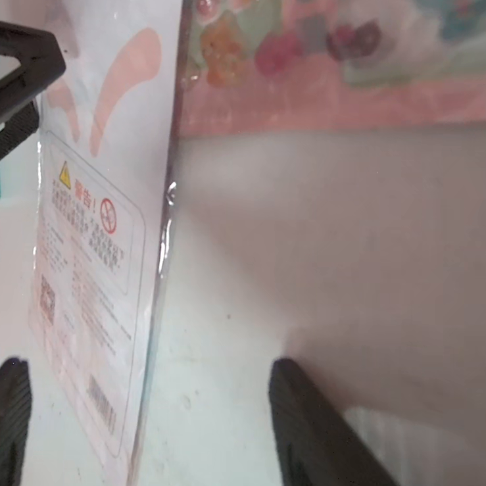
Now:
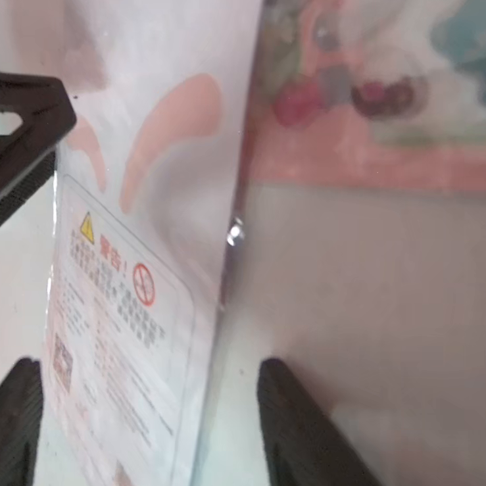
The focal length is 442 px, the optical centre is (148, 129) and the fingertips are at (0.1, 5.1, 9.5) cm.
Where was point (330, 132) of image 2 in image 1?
[307, 79]
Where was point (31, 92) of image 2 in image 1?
[28, 41]
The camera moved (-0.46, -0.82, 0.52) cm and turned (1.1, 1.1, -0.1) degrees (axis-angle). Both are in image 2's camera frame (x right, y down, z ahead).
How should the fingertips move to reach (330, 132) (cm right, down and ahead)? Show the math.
In image 1: (307, 79)
Lens distortion: small, but non-square pixels can throw off triangulation
Depth: about 8.6 cm
Right of the camera = (x - centre x) * depth / focal length = (330 - 148) * 8.6 / 442 = 3.5 cm
Down from the camera = (y - centre y) * depth / focal length = (132 - 129) * 8.6 / 442 = 0.1 cm
Offset = (right, down, depth) - fingertips = (3.5, 0.1, 8.6) - (0.1, 5.1, 9.5) = (3.4, -5.0, -0.9) cm
Between the fingers? no
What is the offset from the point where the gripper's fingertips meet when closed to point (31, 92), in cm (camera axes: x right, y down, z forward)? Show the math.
In image 1: (28, 41)
Lens distortion: small, but non-square pixels can throw off triangulation
Depth: about 13.1 cm
Right of the camera = (x - centre x) * depth / focal length = (31 - 148) * 13.1 / 442 = -3.5 cm
Down from the camera = (y - centre y) * depth / focal length = (92 - 129) * 13.1 / 442 = -1.1 cm
Offset = (right, down, depth) - fingertips = (-3.5, -1.1, 13.1) - (0.1, 5.1, 9.5) = (-3.6, -6.2, 3.6) cm
Between the fingers? no
